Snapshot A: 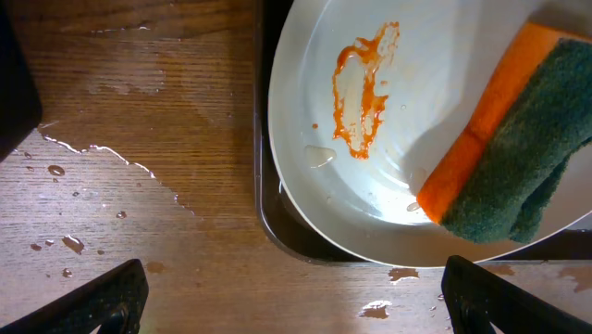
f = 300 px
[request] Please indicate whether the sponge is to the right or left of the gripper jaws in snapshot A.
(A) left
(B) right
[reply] B
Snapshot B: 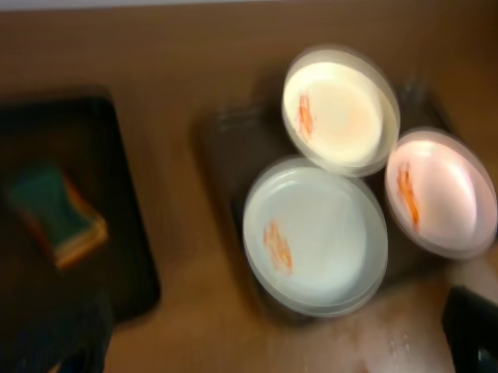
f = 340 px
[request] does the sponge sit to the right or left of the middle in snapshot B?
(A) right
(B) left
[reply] B
